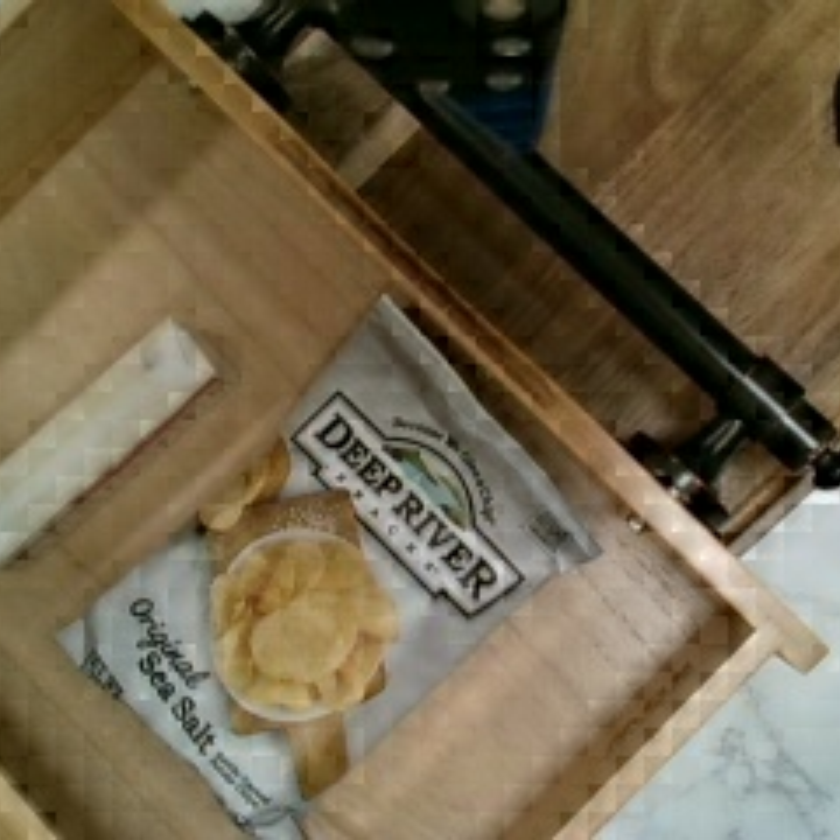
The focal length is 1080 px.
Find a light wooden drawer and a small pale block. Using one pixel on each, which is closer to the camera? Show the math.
Light wooden drawer: at (68, 225), depth ≈ 45.7 cm
Small pale block: at (82, 435), depth ≈ 41.2 cm
Compare the depths: 41.2 < 45.7
Answer: small pale block
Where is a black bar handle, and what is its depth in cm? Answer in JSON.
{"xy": [596, 264], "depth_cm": 38.3}
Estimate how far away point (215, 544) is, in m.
0.408
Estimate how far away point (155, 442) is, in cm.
44.5
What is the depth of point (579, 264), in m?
0.386
